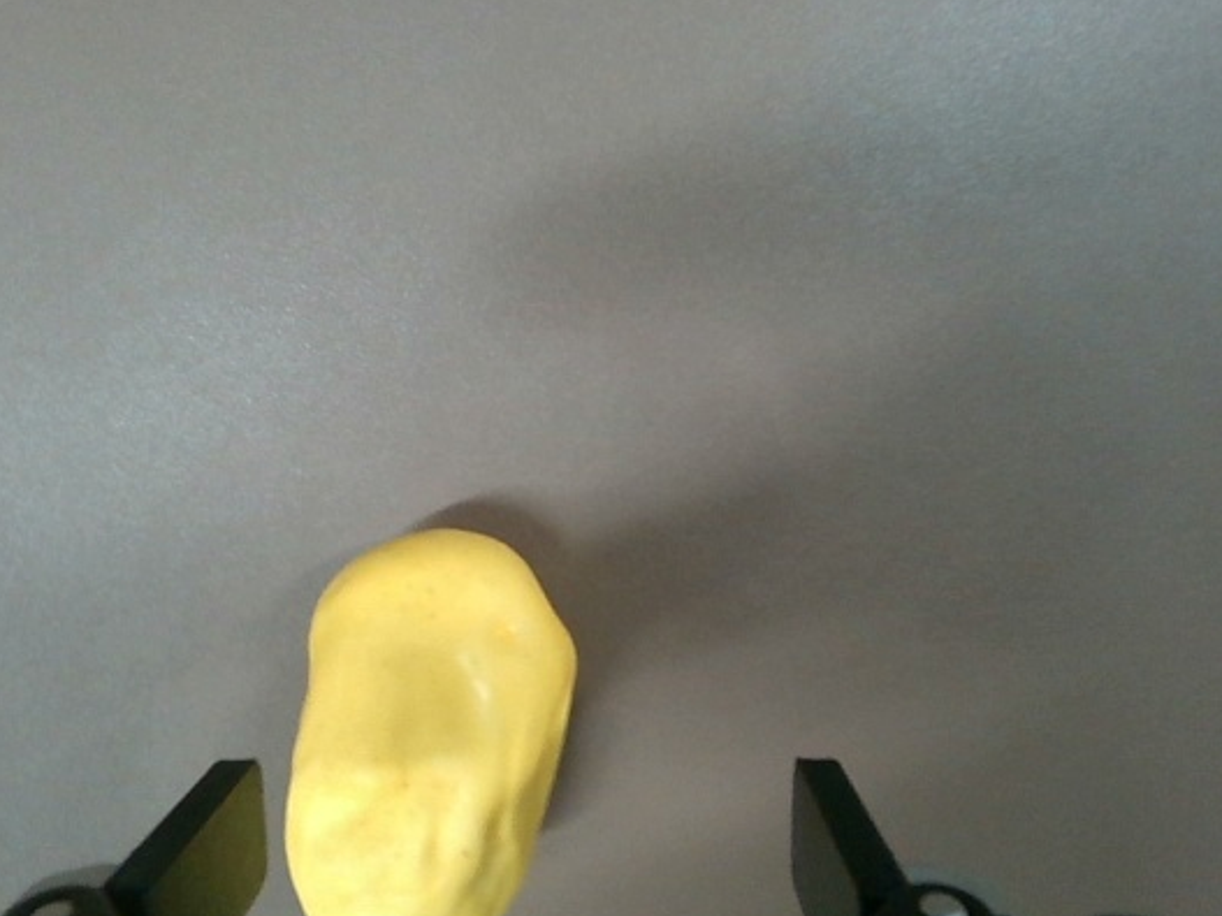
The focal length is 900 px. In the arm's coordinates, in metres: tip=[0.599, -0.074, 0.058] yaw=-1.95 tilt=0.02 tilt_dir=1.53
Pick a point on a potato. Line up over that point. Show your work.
Potato: at (434, 745)
Spot straight below the gripper: (538, 772)
Offset right in the picture ≈ -0.020 m
Offset up in the picture ≈ 0.009 m
Picture right, in the arm's axes = (cos(yaw), sin(yaw)) = (cos(-1.95), sin(-1.95)) = (-0.370, -0.929)
Picture up, in the arm's axes = (-sin(yaw), cos(yaw)) = (0.929, -0.370)
Move = offset right * picture right + offset up * picture up = -0.020 * (-0.370, -0.929) + 0.009 * (0.929, -0.370) = (0.016, 0.015) m
New position = tip + move = (0.599, -0.074) + (0.016, 0.015) = (0.615, -0.059) m
Length of the move = sqrt(0.016^2 + 0.015^2) = 0.022 m
Lined up before the move (within 0.02 m)? 0.022 >= 0.02, so no
